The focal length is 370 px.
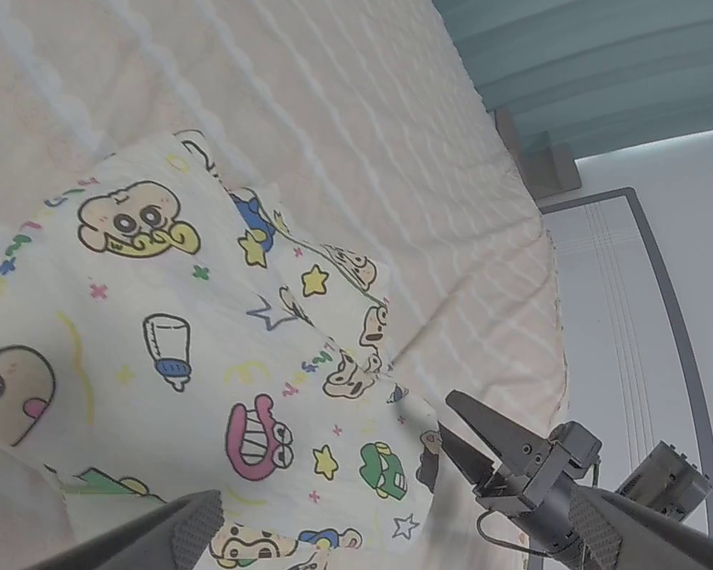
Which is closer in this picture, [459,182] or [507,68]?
[459,182]

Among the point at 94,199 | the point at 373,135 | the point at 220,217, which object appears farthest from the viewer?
the point at 373,135

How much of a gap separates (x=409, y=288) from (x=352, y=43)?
1.103 feet

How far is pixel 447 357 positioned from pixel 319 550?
1.077ft

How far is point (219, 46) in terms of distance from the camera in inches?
10.33

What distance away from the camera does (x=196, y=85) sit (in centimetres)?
24.0

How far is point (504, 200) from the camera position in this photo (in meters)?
0.879

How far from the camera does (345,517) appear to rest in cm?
20.2

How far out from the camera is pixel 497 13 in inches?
45.79

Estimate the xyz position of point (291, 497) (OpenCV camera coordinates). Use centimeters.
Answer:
(-3.7, 11.3, 18.0)

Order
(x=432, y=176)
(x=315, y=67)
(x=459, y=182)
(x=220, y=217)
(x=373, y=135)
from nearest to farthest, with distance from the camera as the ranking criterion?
1. (x=220, y=217)
2. (x=315, y=67)
3. (x=373, y=135)
4. (x=432, y=176)
5. (x=459, y=182)

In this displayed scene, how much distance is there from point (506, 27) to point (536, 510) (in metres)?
1.577

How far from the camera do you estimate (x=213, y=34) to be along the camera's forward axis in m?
0.259

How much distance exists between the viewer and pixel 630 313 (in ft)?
3.089

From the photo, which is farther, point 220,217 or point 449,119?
point 449,119

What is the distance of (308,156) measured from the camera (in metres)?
0.329

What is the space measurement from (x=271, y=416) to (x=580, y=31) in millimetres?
1656

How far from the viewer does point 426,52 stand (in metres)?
0.744

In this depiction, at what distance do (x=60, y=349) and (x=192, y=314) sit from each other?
2.38 inches

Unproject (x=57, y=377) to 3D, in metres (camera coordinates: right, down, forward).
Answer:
(-0.112, 0.032, 0.116)

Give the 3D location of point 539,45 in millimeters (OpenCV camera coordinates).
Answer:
(691, -958, 1219)

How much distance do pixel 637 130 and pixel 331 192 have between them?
173.9cm

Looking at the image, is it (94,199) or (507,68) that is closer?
(94,199)
